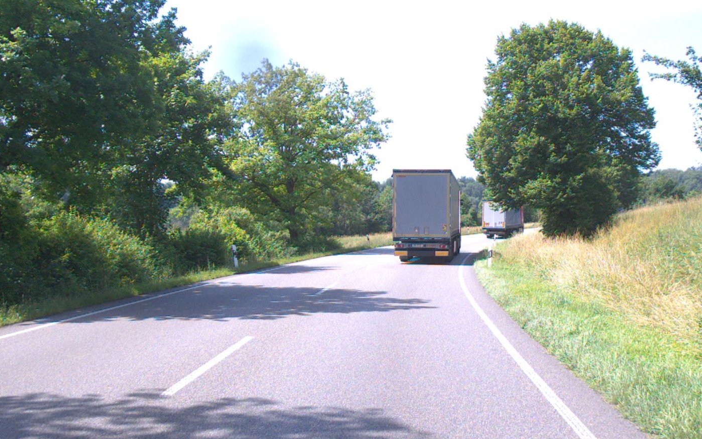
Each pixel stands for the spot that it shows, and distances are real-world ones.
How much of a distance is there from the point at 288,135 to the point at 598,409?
139ft

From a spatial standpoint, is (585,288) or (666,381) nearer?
(666,381)

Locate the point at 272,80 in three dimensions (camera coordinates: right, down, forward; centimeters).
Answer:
(-495, -829, 5169)

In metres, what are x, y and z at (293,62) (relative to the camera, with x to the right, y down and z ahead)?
(-3.62, -9.42, 51.80)

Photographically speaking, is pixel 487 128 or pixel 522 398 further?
pixel 487 128

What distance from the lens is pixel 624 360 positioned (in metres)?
8.44

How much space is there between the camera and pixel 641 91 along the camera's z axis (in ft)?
140

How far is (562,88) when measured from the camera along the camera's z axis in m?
42.3

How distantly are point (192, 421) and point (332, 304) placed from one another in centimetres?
1049

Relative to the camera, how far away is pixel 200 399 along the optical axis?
7519mm

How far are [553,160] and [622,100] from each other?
4.59m

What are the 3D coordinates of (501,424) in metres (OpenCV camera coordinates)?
(1.21, 1.57, 6.46)

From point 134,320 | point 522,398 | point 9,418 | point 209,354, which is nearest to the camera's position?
point 9,418

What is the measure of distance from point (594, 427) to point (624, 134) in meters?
39.2

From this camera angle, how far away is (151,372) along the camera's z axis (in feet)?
29.3

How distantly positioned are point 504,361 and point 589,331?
154 cm

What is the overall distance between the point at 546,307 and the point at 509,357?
16.3ft

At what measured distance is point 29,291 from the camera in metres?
17.3

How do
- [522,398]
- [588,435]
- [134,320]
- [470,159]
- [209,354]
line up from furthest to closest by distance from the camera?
[470,159] > [134,320] > [209,354] > [522,398] > [588,435]

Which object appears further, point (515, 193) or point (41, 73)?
point (515, 193)

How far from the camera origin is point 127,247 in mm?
26622

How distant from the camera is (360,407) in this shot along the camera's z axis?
7.14m

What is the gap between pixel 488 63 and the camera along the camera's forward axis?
44.7m
